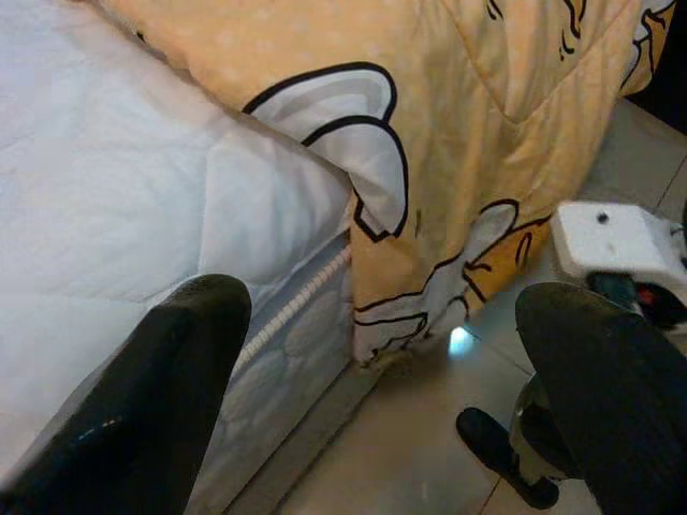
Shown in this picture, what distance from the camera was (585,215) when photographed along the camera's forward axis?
0.224 m

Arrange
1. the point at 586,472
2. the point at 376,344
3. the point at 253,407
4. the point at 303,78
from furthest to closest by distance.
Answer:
the point at 376,344
the point at 253,407
the point at 303,78
the point at 586,472

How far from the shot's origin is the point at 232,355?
9.5cm

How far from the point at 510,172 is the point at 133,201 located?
368 millimetres

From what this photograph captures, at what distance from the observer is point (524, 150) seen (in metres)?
0.458

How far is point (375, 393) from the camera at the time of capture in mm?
818

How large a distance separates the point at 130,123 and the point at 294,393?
252 mm

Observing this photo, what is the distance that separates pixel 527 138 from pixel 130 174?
1.233ft

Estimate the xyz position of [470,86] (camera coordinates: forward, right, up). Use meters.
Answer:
(0.363, 0.102, 0.143)

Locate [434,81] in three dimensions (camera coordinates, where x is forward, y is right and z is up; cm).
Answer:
(32.8, 6.4, 13.3)

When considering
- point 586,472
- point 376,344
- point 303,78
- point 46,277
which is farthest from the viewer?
point 376,344

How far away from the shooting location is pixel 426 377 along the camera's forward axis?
82.4 cm

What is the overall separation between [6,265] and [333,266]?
0.645 feet

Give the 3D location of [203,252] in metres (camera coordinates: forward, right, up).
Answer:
(0.263, -0.088, 0.003)

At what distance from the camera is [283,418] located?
0.405 metres

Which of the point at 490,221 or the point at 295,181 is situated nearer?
the point at 295,181

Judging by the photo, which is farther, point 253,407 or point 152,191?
point 253,407

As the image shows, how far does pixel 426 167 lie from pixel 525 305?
24.8 cm

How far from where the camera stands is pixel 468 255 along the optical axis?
49.5cm

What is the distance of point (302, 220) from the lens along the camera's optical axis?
0.976 feet

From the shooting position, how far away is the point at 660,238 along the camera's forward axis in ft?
0.704

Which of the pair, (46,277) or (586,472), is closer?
(586,472)

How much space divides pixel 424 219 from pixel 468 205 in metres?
0.068
